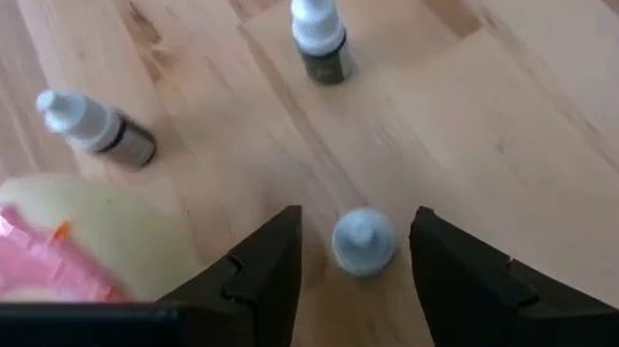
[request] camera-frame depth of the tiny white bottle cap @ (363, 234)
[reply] 12.9 cm
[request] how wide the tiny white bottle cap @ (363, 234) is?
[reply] 2.2 cm
